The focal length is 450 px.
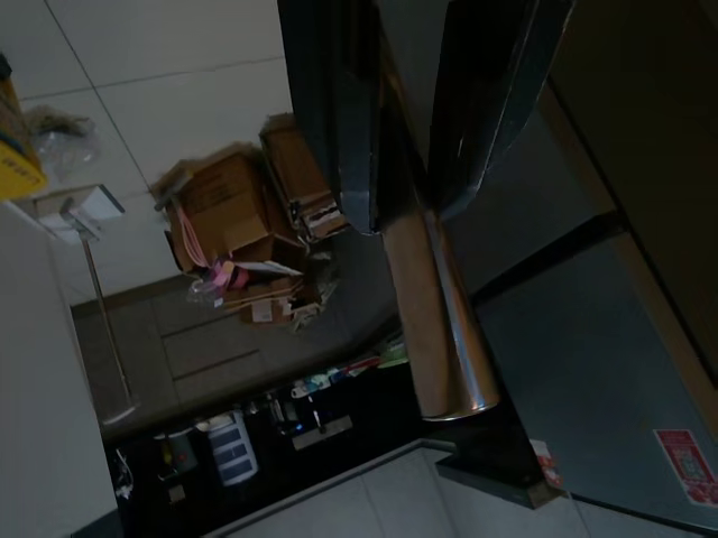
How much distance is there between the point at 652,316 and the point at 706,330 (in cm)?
8.5

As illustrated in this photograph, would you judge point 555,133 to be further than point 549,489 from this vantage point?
No

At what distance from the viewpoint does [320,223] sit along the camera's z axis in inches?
55.32

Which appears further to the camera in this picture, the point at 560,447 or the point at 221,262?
the point at 221,262

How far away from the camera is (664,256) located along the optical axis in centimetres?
66.0

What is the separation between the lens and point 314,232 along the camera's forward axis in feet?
4.64

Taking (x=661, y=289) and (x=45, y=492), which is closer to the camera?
(x=661, y=289)

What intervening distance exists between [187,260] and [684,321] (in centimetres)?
126.8

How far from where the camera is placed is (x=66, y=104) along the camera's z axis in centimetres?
102.2

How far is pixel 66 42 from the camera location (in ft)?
2.91

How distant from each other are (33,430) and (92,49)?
0.80 m

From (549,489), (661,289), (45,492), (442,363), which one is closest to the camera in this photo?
(442,363)

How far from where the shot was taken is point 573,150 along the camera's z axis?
676 mm

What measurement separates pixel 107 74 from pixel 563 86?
940mm

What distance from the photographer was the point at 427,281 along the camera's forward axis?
0.287ft

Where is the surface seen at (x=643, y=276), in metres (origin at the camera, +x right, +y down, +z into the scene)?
(0.416, -0.003, 0.643)

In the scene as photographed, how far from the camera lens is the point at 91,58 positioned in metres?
0.94

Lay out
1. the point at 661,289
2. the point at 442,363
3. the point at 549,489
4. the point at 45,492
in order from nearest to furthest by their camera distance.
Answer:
the point at 442,363
the point at 661,289
the point at 45,492
the point at 549,489

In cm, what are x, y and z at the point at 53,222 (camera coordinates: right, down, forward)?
(-87.6, -16.1, 127.8)

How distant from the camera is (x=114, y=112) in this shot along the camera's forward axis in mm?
1095

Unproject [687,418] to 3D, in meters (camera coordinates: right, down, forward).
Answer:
(0.458, 0.195, 0.614)

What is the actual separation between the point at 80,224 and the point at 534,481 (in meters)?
1.52

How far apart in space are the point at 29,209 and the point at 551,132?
1.31 m
